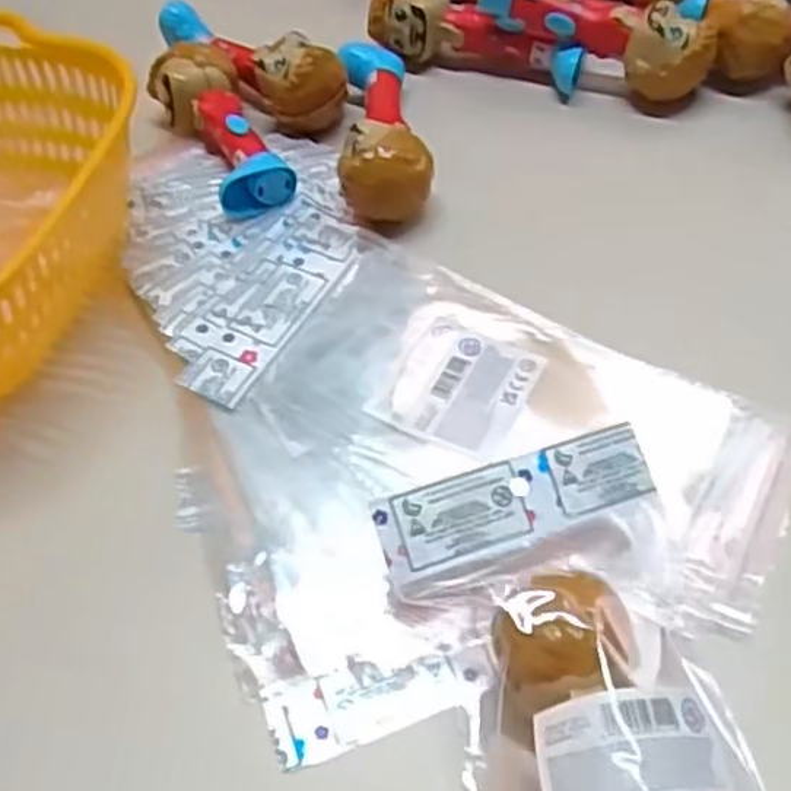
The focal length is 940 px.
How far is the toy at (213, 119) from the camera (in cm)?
48.1
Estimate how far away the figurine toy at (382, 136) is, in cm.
47.9
